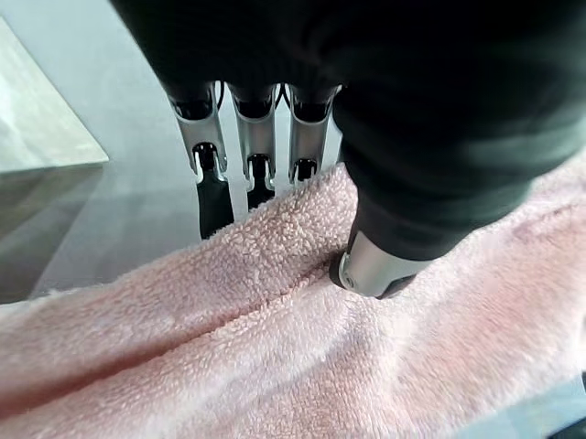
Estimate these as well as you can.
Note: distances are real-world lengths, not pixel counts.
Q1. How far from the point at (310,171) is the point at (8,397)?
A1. About 17.0 cm.

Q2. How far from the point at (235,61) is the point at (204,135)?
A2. About 6.3 cm.

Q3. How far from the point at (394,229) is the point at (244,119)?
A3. About 9.1 cm.

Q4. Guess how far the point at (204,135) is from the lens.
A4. About 12.4 cm.

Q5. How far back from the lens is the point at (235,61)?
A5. About 6.7 cm.

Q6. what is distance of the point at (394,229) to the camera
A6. About 7.6 cm.

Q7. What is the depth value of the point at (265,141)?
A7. About 14.1 cm.

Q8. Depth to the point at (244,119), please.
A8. About 13.1 cm.

